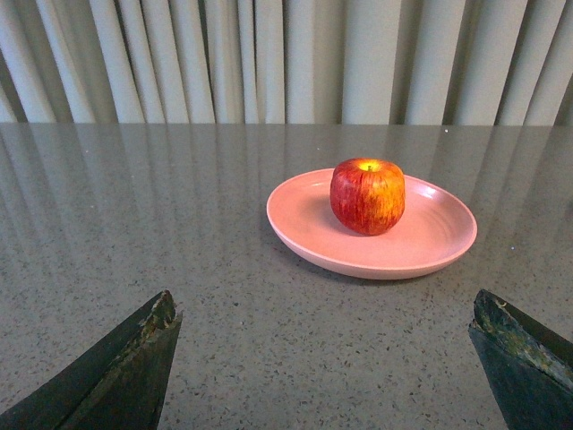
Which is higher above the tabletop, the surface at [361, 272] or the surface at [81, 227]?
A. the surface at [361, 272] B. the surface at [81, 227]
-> A. the surface at [361, 272]
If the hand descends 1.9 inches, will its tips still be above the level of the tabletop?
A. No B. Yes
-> B. Yes
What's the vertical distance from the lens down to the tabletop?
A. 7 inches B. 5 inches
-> A. 7 inches
